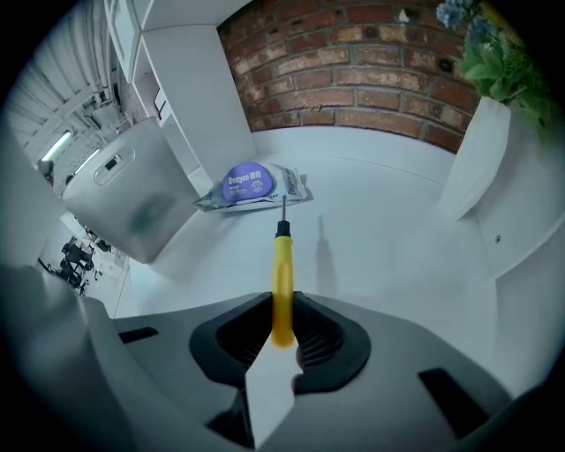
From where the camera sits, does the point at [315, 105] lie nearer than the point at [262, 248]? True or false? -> False.
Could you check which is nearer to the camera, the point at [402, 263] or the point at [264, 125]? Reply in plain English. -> Weighing the point at [402, 263] against the point at [264, 125] for camera distance, the nearer is the point at [402, 263].
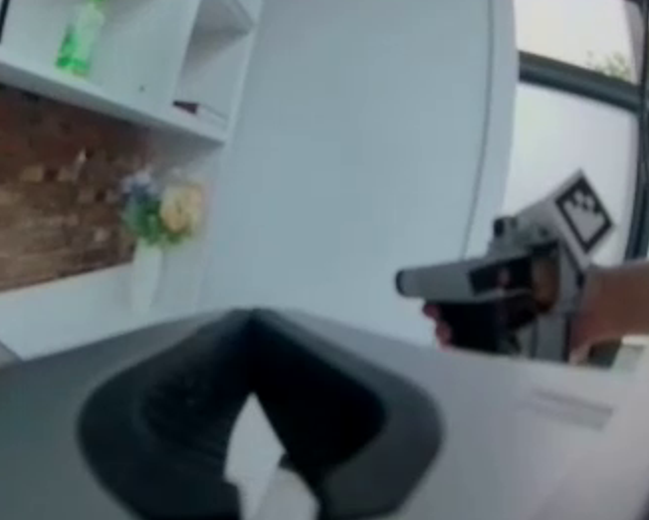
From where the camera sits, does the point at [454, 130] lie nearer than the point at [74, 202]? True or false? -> False.
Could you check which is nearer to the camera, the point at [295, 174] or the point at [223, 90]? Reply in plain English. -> Weighing the point at [295, 174] against the point at [223, 90] for camera distance, the nearer is the point at [223, 90].
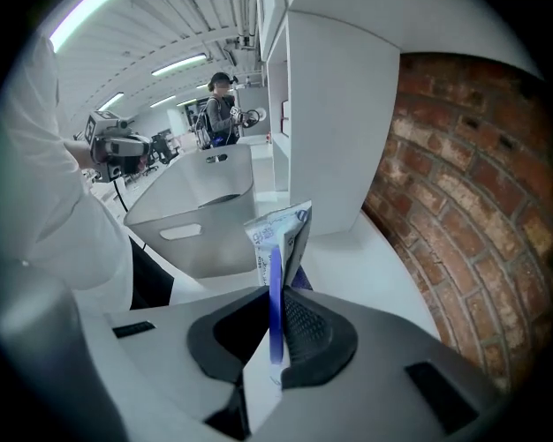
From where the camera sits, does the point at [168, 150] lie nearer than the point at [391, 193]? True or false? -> False.
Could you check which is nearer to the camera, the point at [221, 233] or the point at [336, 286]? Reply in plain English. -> Weighing the point at [221, 233] against the point at [336, 286] for camera distance, the nearer is the point at [221, 233].
